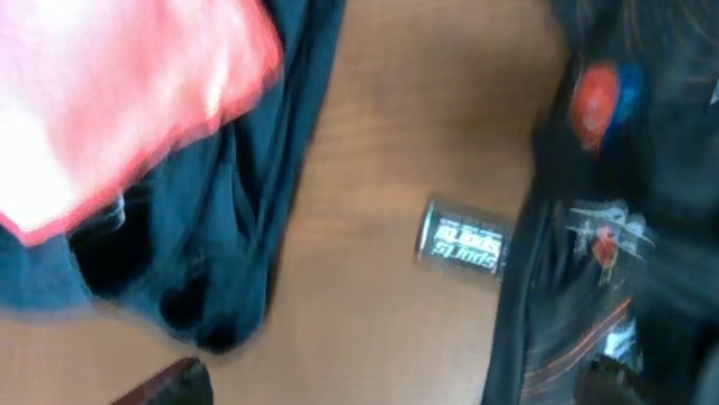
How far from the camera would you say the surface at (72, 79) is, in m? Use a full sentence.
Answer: From where the picture was taken, the surface at (72, 79) is about 0.219 meters away.
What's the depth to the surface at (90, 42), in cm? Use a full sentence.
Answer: The distance from the camera to the surface at (90, 42) is 22.0 centimeters.
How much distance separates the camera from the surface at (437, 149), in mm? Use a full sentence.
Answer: The surface at (437, 149) appears at a camera distance of 259 millimeters.
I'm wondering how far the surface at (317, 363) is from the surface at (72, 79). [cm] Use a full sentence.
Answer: Measured in 3D, the distance from the surface at (72, 79) to the surface at (317, 363) is 17.6 centimeters.
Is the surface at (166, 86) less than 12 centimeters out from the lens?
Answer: No
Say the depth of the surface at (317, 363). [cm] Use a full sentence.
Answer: The depth of the surface at (317, 363) is 27.0 centimeters.
